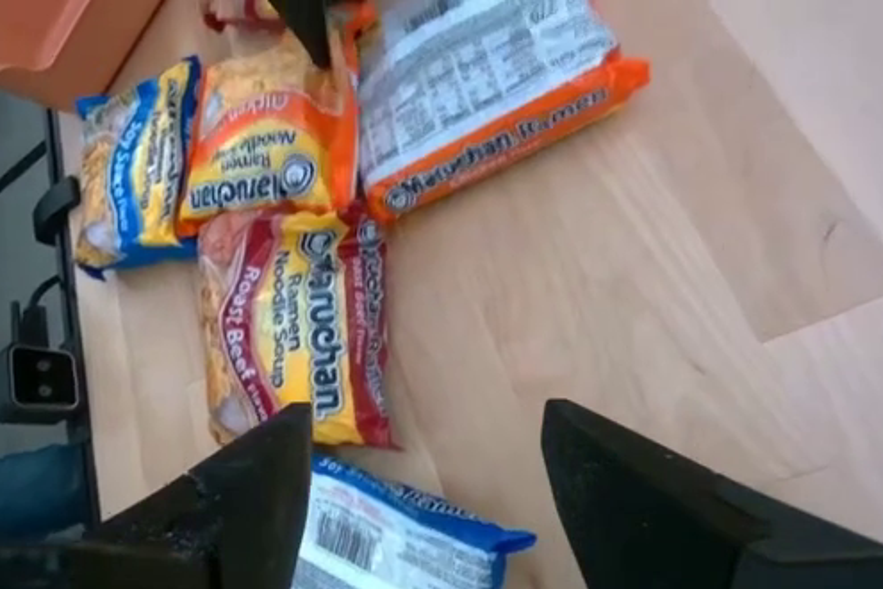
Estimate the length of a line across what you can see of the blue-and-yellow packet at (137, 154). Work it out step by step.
Physical span: about 12.3 cm
Edges: (136, 265), (139, 85)
Span in the image = sqrt((139 - 136)^2 + (265 - 85)^2) = 180 px
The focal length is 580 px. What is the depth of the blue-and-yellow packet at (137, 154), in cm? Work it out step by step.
Depth = focal length * physical span / span in the image = 580 * 12.3 / 180 = 39.6 cm
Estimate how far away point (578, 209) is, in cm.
25.5
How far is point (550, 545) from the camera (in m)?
0.234
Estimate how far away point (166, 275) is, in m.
0.381
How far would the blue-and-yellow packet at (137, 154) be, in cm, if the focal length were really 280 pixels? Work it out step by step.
Depth = focal length * physical span / span in the image = 280 * 12.3 / 180 = 19.1 cm
